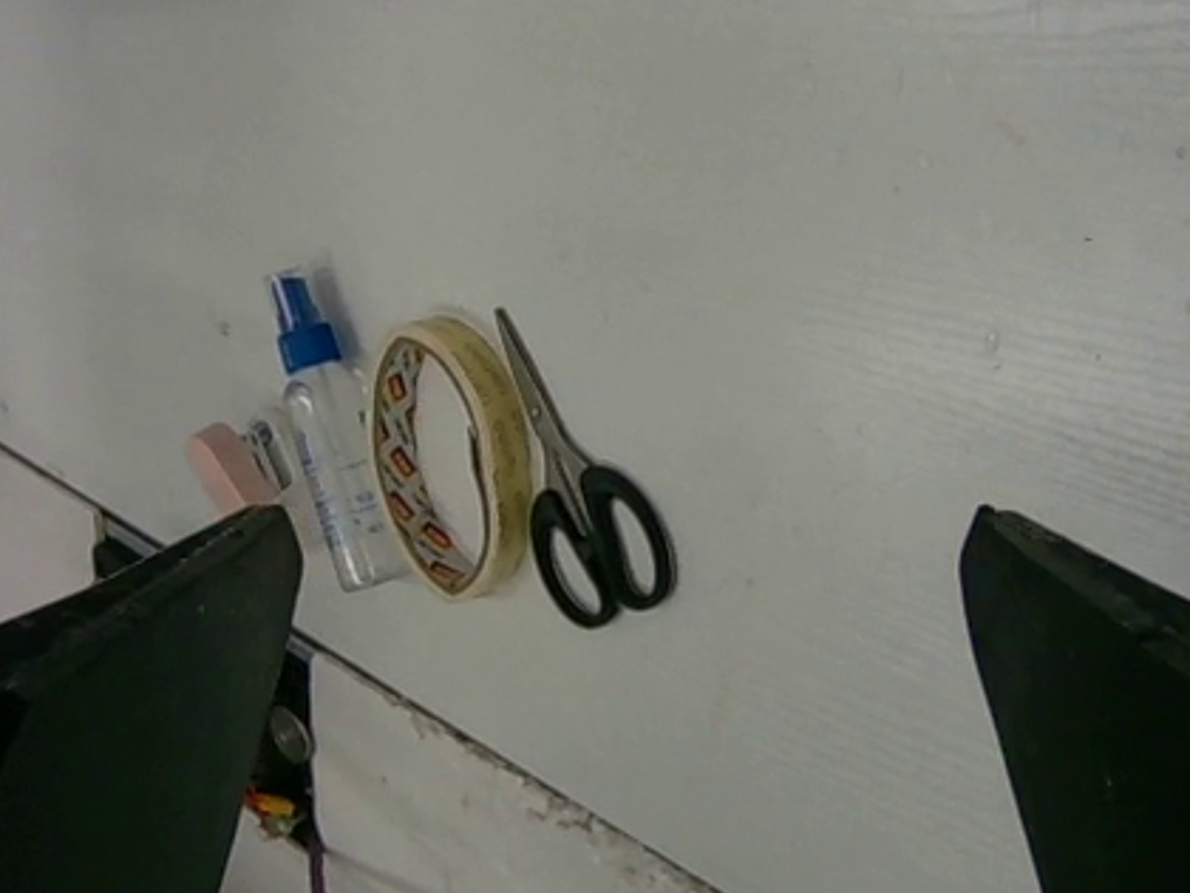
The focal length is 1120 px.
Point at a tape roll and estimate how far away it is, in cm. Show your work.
Location: (446, 341)
Edge pixels: (434, 318), (469, 596)
Apparent span = sqrt((469 - 434)**2 + (596 - 318)**2) = 280 px
Physical span ~ 10.4 cm
Distance = focal length * physical span / apparent span = 1120 * 10.4 / 280 = 41.6 cm
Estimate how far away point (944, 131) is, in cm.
28.4
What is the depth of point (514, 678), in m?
0.435
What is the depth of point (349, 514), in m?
0.440
